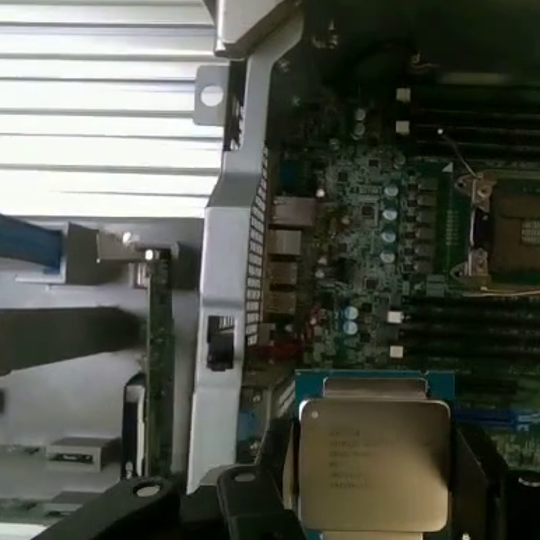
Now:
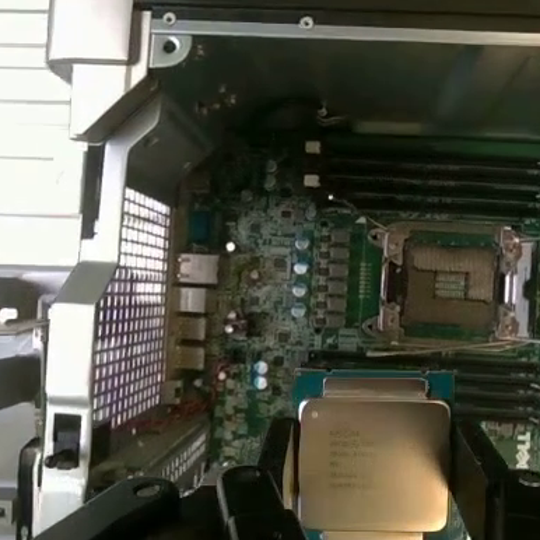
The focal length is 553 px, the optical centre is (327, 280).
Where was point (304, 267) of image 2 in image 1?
[393, 214]
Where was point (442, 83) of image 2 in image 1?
out of view
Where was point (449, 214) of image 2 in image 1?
[535, 163]
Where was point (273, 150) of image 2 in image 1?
[360, 100]
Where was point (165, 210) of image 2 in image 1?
[267, 150]
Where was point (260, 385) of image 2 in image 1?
[351, 330]
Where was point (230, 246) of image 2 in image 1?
[320, 193]
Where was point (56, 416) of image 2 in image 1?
[210, 318]
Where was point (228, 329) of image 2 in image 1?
[319, 275]
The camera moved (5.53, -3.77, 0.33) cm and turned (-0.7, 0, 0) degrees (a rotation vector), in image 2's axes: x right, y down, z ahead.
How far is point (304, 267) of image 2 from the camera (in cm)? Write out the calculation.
Same point in image 1: (393, 214)
Lens distortion: small
Corrected for the turn = (393, 214) rotated by (0.7, 0, 0) degrees = (393, 207)
Parallax in x = 393 - 304 = 89 px
Pixels from centre = 393 - 327 = 66 px
Depth = (focal length * move right - pixels from centre * move ahead) / parallax = (553 * 5.53 - 66 * 0.33) / 89 = (3058.09 - 21.78) / 89 = 3036.31 / 89 = 34.1 cm
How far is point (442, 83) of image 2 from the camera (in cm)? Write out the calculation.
Same point in image 1: out of view, so can't triangulate
Depth by eye: about 25.9 cm
